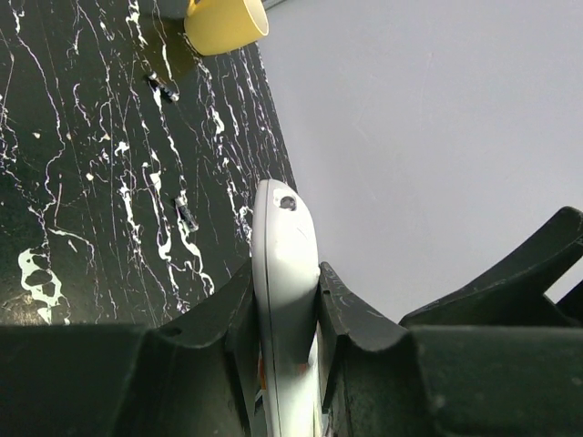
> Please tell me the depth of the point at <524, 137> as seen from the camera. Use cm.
67.1 cm
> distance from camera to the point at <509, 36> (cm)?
66.5 cm
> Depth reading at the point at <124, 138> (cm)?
35.2 cm
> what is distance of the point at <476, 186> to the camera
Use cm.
70.7 cm
